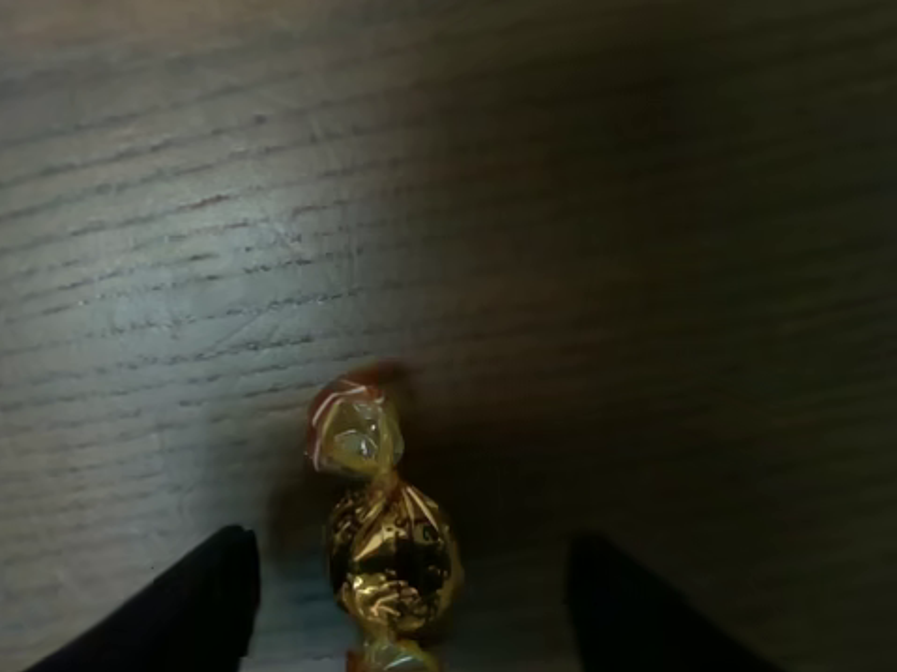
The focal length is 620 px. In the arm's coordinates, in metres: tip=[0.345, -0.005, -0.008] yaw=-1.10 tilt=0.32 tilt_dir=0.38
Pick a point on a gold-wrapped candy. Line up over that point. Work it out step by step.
Gold-wrapped candy: at (396, 571)
Going straight down, the gripper lands at: (421, 530)
Error right in the image ≈ -0.004 m
Error up in the image ≈ -0.002 m
Image right, in the arm's axes = (cos(yaw), sin(yaw)) = (cos(-1.10), sin(-1.10)) = (0.454, -0.891)
Image up, in the arm's axes = (-sin(yaw), cos(yaw)) = (0.891, 0.454)
Move = error right · image right + error up · image up = -0.004 · (0.454, -0.891) + (-0.002) · (0.891, 0.454) = (-0.004, 0.003) m
Goal = tip + move = (0.345, -0.005) + (-0.004, 0.003) = (0.341, -0.002) m
Length of the move = √((-0.004)² + 0.003²) = 0.005 m
Lined up before moving (within 0.02 m)? 0.005 < 0.02, so yes
